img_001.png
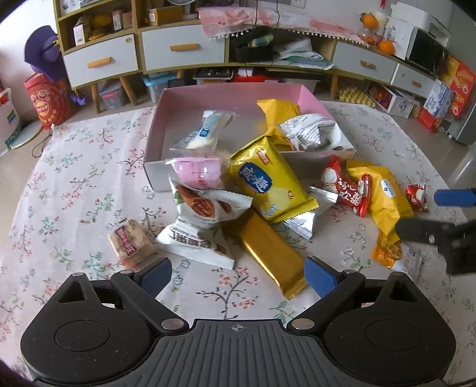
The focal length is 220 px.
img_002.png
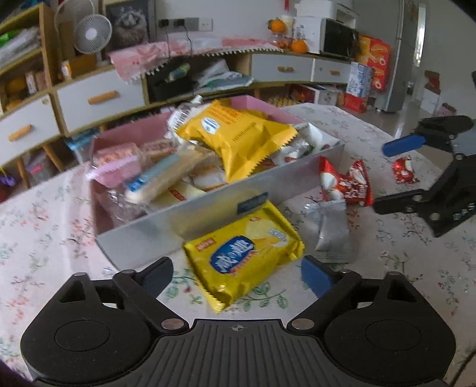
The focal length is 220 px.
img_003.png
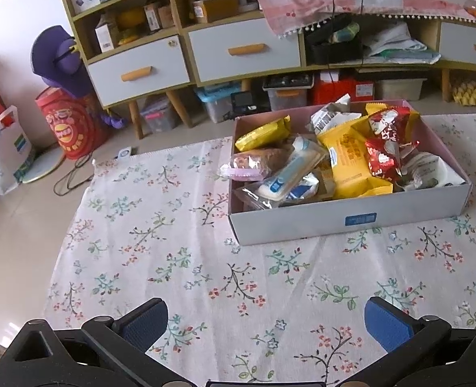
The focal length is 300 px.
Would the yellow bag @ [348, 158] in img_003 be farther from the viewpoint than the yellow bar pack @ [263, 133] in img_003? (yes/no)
no
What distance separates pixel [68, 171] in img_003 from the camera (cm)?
120.1 centimetres
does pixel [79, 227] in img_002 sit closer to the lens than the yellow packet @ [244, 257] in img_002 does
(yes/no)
no
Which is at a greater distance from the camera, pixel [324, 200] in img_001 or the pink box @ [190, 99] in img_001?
the pink box @ [190, 99] in img_001
